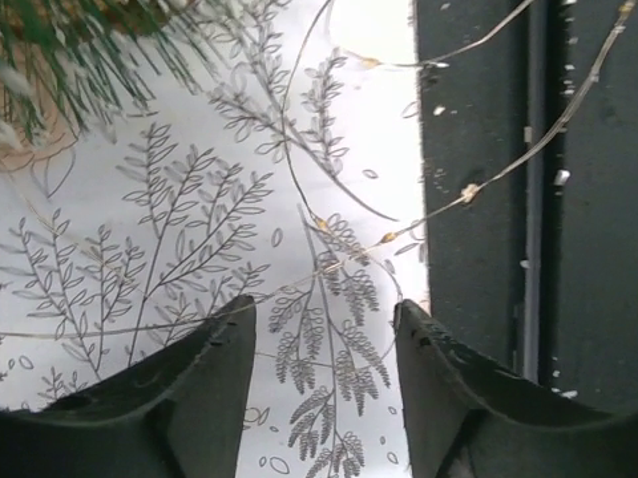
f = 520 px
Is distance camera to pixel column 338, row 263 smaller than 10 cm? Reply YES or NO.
NO
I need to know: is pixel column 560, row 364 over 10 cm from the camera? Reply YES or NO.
YES
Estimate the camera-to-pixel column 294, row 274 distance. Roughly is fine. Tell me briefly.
It's roughly 16 cm from the lens.
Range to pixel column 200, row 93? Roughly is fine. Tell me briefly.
It's roughly 14 cm from the lens.
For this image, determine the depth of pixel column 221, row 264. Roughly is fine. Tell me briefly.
16 cm or so.
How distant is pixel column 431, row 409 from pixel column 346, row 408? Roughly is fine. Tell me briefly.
Around 8 cm.
